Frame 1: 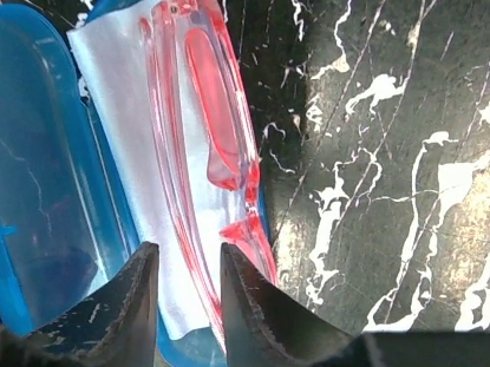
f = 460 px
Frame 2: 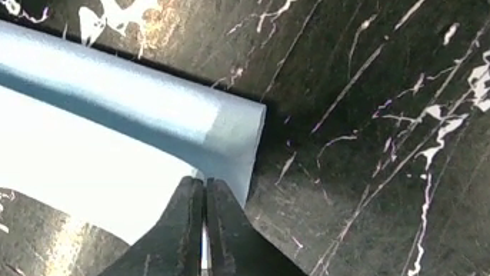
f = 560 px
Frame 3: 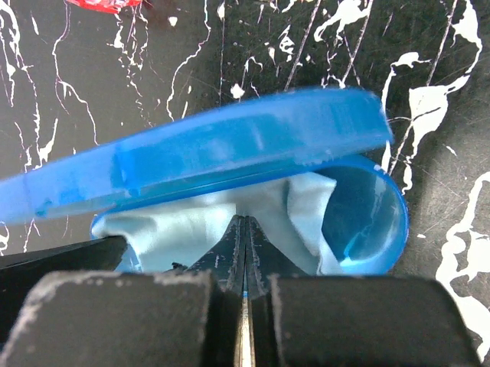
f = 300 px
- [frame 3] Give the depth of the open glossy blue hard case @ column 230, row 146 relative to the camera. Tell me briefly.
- Roughly 83 millimetres from the viewpoint.
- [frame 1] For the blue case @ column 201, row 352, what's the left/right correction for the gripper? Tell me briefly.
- Roughly 5 millimetres right.
